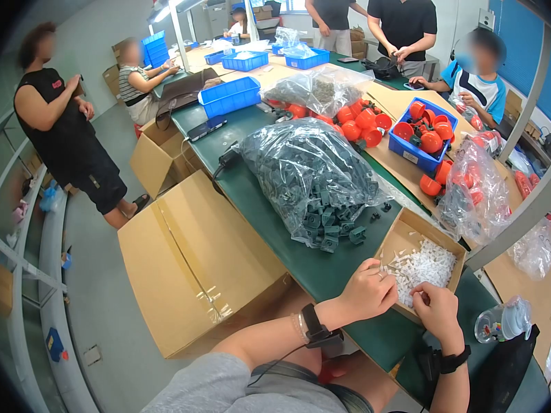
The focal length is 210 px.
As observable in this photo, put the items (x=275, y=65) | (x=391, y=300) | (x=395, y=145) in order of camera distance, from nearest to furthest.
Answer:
(x=391, y=300) → (x=395, y=145) → (x=275, y=65)

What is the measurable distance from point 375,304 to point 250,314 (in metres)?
0.39

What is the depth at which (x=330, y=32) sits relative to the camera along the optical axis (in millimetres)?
1471

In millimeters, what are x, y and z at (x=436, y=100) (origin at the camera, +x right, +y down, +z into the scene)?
(779, -526, 716)

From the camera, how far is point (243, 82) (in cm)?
83.8

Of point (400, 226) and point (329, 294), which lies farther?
point (400, 226)

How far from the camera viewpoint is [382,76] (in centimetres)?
87.4

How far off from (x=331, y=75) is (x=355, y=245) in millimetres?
503

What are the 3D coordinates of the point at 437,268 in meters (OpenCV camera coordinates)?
(0.331, 0.129, 0.329)

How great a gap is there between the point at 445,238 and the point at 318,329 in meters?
0.33

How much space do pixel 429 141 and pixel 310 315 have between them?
528 millimetres

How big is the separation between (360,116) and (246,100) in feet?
1.48

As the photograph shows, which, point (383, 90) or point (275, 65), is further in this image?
point (275, 65)

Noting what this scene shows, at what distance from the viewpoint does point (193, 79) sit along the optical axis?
0.90 meters

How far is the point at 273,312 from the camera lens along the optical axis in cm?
55.1

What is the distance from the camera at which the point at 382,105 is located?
0.72 metres

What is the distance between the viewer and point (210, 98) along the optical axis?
82.3 centimetres

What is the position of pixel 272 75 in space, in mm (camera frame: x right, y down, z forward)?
(-27, -716, 1003)

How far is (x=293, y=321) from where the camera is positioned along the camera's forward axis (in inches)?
12.42

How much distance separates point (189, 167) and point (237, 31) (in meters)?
2.34

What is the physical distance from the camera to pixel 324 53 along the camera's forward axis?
1.03 metres

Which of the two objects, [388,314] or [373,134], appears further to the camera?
[373,134]

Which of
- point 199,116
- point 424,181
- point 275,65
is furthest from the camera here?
point 275,65
